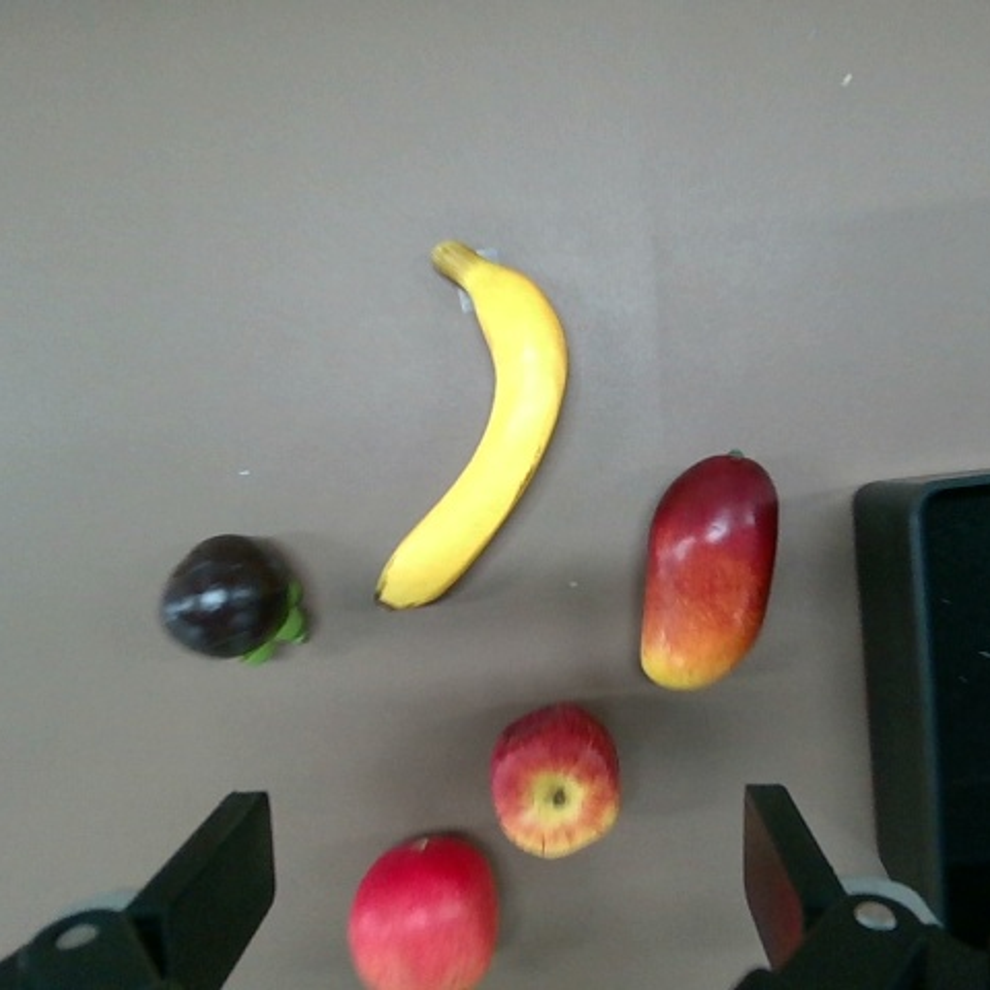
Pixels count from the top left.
### For the dark purple fruit at [229, 597], what's the left/right correction for the gripper, in centimeters?
left by 15.1 cm

### Is the arm lined up on the yellow banana at [524, 419], give or take 5 cm?
no

### To grab the red-yellow mango at [710, 570], do I steer left or right?
right

### Is the red pomegranate at [423, 914] to your left, gripper-wise?
yes

### What's the lateral misalignment of the box at [889, 679] relative to the jaws, in centimeters?
right by 17.2 cm

### Please tell me if, in the camera image, the end effector must shift up or down to be aimed at the red-yellow mango at [710, 570].
up

